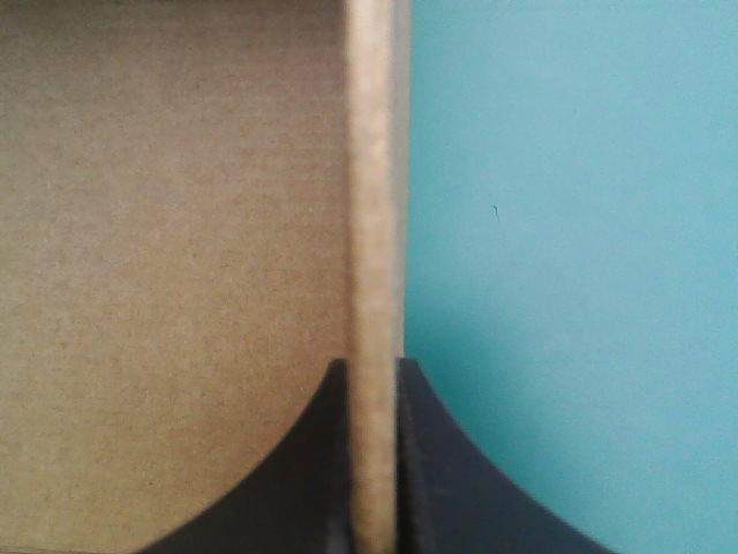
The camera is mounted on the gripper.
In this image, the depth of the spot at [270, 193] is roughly 15.8 centimeters.
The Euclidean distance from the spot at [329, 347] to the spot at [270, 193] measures 4.6 centimeters.
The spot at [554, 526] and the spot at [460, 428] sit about 2.6 centimeters from each other.
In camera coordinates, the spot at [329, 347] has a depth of 16.1 centimeters.
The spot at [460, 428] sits 9.0 centimeters from the camera.
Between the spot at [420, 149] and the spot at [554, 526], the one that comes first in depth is the spot at [554, 526].
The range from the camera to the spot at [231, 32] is 15.5 centimeters.
